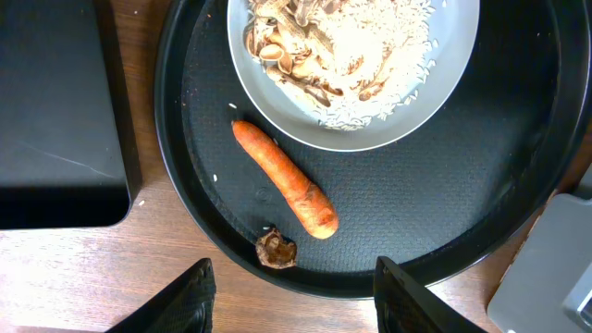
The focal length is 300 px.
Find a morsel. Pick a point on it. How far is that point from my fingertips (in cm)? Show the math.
Where the fingertips would meet: at (294, 273), depth ≈ 9.5 cm
Morsel: at (277, 249), depth ≈ 28.4 cm
Forward = object depth − fingertip depth = 28.4 − 9.5 = 18.9 cm
Right of the fingertips ≈ -1.8 cm
Down from the fingertips ≈ 4.4 cm
Total distance = √(forward² + right² + down²) = √(18.9² + (-1.8)² + 4.4²) = 19.5 cm
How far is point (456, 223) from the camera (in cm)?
31.0
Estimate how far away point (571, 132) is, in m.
0.273
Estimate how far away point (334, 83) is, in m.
0.240
